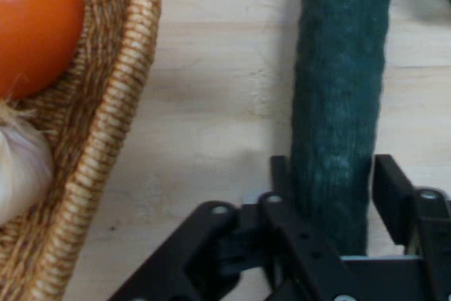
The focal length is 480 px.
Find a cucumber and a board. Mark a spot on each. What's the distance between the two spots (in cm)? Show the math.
Cucumber: pixel (345, 56), depth ~ 18.8 cm
Board: pixel (215, 95), depth ~ 23.4 cm
Difference across the image ~ 5.6 cm
Depth difference = 23.4 - 18.8 = 4.6 cm
Straight-line distance = sqrt(difference across the image**2 + depth difference**2) = sqrt(5.6**2 + 4.6**2) = 7.2 cm
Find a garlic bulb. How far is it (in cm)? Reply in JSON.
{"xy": [20, 167], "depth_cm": 18.2}
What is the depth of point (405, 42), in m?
0.239
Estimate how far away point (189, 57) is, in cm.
23.6
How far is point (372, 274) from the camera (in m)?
0.113
